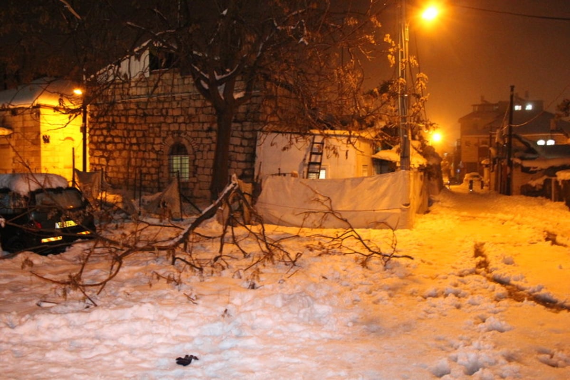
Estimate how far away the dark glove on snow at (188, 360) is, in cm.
416.8
